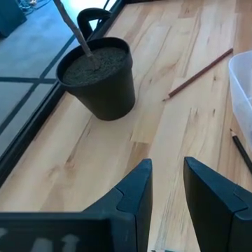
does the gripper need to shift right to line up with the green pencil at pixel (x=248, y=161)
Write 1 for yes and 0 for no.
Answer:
1
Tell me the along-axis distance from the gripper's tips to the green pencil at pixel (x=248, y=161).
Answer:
16.3 cm
